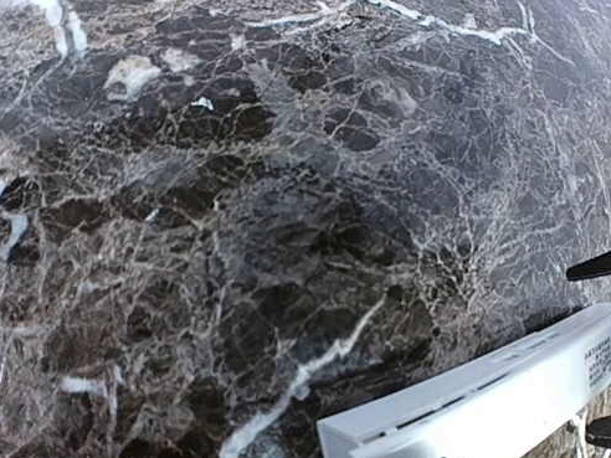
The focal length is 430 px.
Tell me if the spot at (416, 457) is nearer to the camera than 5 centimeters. no
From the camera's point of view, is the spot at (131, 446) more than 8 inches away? no
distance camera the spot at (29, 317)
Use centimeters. It's 8.6 centimeters away.
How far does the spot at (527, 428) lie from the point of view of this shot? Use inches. About 4.2 inches from the camera.
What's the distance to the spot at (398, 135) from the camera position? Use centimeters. I'd say 14.2 centimeters.
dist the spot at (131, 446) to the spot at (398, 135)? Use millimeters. Roughly 125 millimeters in a straight line.
